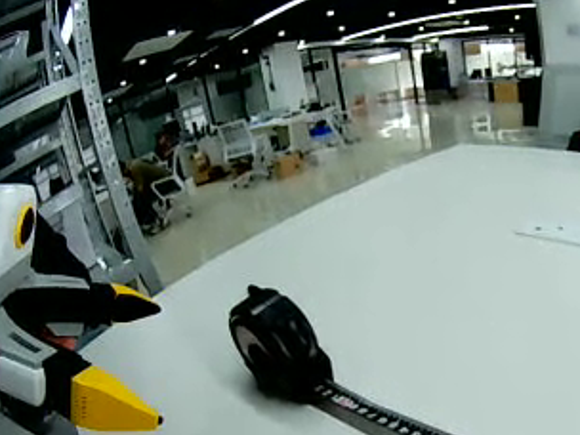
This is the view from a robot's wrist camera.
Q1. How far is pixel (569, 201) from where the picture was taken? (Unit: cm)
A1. 57.2

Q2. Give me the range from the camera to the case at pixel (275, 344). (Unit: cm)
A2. 30.4

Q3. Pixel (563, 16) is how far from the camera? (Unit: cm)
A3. 407.5

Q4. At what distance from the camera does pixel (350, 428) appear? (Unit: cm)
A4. 26.9

